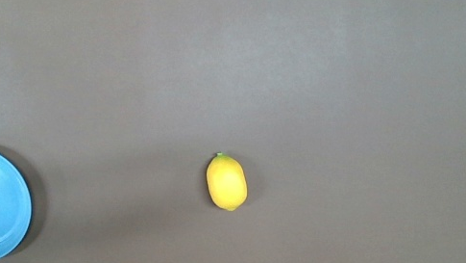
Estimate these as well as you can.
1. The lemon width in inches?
~2.3 in
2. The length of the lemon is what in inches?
~3.5 in
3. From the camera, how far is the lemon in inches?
~21.8 in
